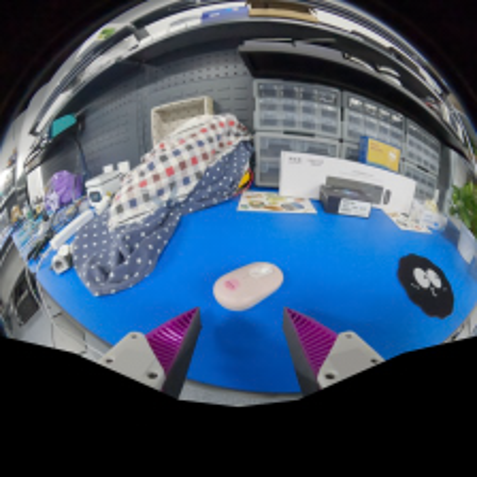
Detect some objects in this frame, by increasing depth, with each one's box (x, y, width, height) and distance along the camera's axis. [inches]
pink computer mouse: [213, 262, 70, 49], 8.7 in
checkered polka dot cloth: [72, 134, 181, 162], 12.0 in
checkered polka dot cloth: [109, 115, 140, 115], 15.8 in
small black box: [319, 185, 52, 32], 17.0 in
clear plastic drawer cabinet: [253, 79, 88, 59], 18.3 in
clear plastic drawer cabinet: [341, 143, 19, 19], 19.2 in
illustrated paper card: [238, 192, 79, 21], 21.0 in
clear plastic drawer cabinet: [256, 132, 85, 55], 21.5 in
woven basket: [151, 96, 62, 49], 25.8 in

